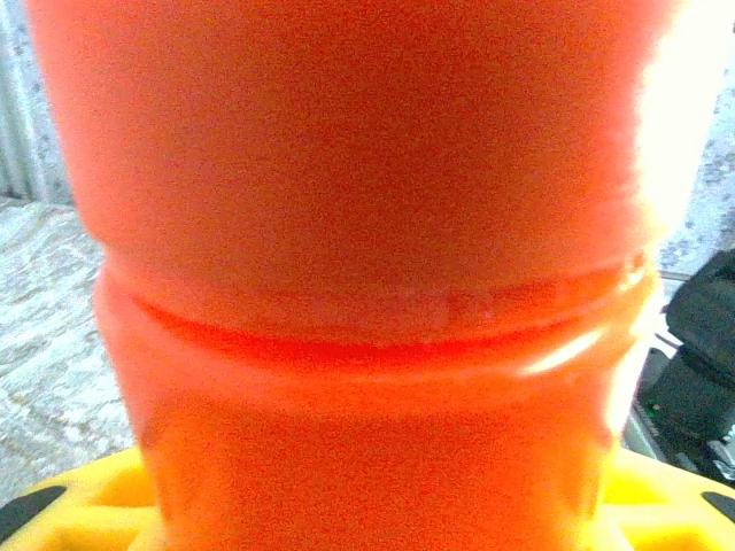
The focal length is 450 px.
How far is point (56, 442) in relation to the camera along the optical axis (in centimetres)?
28.9

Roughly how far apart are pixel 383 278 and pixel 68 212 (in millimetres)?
635

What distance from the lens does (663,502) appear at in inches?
2.53

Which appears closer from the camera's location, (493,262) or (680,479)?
(493,262)

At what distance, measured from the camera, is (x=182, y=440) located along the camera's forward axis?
0.05 meters

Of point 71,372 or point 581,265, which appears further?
point 71,372

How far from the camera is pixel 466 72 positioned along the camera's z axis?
41 mm

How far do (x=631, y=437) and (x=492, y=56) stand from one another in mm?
416

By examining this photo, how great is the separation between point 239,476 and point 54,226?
0.59 m

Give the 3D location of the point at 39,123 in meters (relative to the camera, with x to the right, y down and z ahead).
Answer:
(-0.441, -0.202, 0.589)

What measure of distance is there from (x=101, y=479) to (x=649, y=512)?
78 mm

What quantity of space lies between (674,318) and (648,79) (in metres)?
0.37

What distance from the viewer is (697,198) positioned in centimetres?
61.9

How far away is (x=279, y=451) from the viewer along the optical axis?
51 mm

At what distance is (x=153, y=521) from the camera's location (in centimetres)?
5.9

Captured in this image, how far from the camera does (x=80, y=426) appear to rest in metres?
0.30

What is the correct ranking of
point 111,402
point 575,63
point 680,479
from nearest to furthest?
point 575,63 → point 680,479 → point 111,402

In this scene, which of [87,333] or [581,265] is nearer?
[581,265]

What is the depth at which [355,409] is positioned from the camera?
50 millimetres

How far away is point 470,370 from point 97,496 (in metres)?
0.06

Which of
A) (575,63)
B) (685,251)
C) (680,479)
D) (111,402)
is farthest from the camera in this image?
(685,251)

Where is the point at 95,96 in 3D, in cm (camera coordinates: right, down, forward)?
(-2.8, -1.8, 4.5)

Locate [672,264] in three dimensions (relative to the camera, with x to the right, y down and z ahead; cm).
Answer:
(44.7, -1.7, 66.7)
